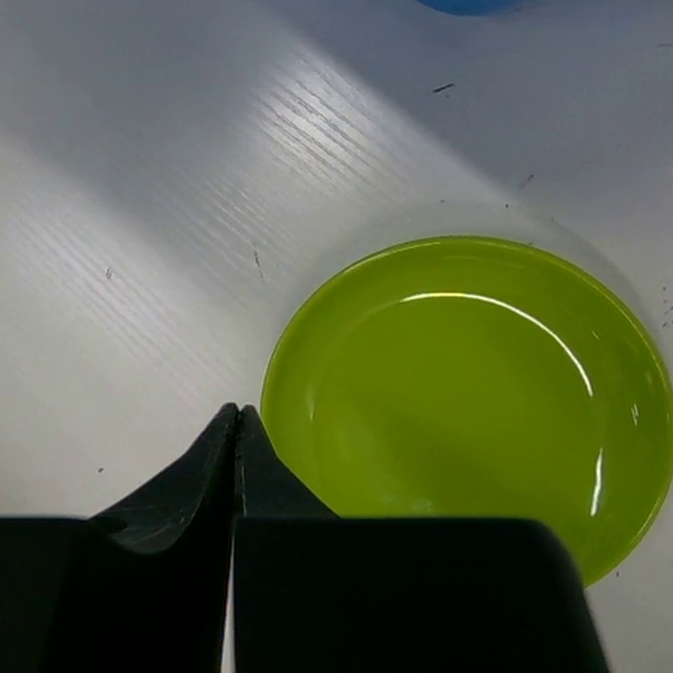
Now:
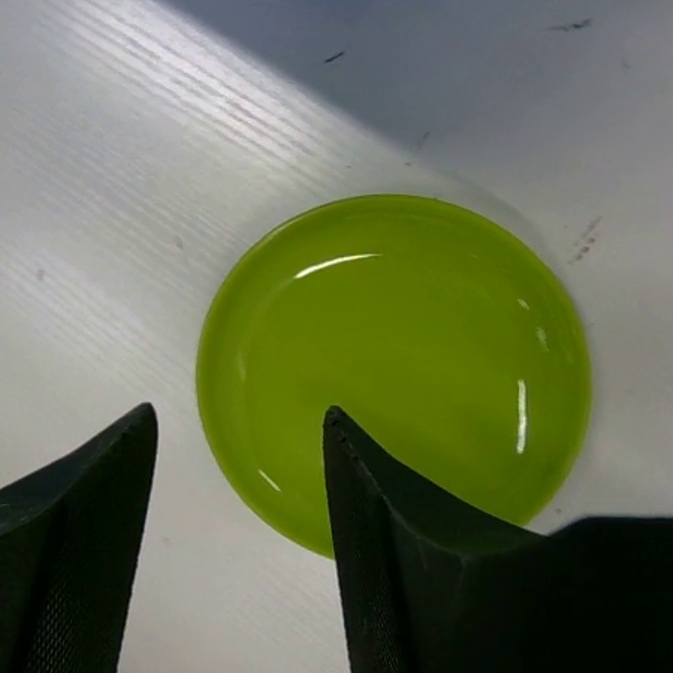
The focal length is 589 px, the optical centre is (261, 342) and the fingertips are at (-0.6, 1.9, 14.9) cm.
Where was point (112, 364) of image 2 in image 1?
[174, 372]
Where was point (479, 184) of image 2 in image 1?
[578, 233]
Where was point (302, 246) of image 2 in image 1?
[390, 278]
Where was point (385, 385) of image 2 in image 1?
[460, 428]
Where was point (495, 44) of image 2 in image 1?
[617, 92]
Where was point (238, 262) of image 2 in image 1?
[322, 285]
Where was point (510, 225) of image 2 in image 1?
[608, 282]
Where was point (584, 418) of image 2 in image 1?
[663, 491]
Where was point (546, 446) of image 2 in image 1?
[618, 513]
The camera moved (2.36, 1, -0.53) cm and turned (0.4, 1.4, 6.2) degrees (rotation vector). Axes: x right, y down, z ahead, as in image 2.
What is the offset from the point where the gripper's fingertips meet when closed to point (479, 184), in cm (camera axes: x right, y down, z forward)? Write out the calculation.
Match in image 1: (578, 233)
Lens distortion: small
Without the rotation = (578, 233) rotated by (-0.4, -1.4, -6.2) degrees = (546, 206)
Disparity in x = 546 - 479 = 67 px
Pixels from centre = 546 - 261 = 285 px
Depth = (focal length * move right - pixels from centre * move ahead) / disparity = (589 * 2.36 - 285 * (-0.53)) / 67 = (1390.04 - (-151.05)) / 67 = 1541.09 / 67 = 23.0 cm
Right of the camera = (x - centre x) * depth / focal length = (479 - 261) * 23.0 / 589 = 8.5 cm
Down from the camera = (y - centre y) * depth / focal length = (184 - 342) * 23.0 / 589 = -6.2 cm
From the fingertips = (right, down, depth) - fingertips = (8.5, -6.2, 23.0) - (-0.6, 1.9, 14.9) = (9.1, -8.1, 8.1) cm
Is that point where the fingertips would close? no
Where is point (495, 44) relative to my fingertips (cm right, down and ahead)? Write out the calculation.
Match in image 1: (617, 92)
Lens distortion: small
Without the rotation = (617, 92) rotated by (-0.4, -1.4, -6.2) degrees = (568, 65)
Disparity in x = 568 - 495 = 73 px
Pixels from centre = 568 - 261 = 307 px
Depth = (focal length * move right - pixels from centre * move ahead) / disparity = (589 * 2.36 - 307 * (-0.53)) / 73 = (1390.04 - (-162.71)) / 73 = 1552.75 / 73 = 21.3 cm
Right of the camera ~ 8.5 cm
Down from the camera ~ -11.0 cm
From the fingertips = (right, down, depth) - fingertips = (8.5, -11.0, 21.3) - (-0.6, 1.9, 14.9) = (9.1, -12.9, 6.4) cm
Is that point where the fingertips would close? no
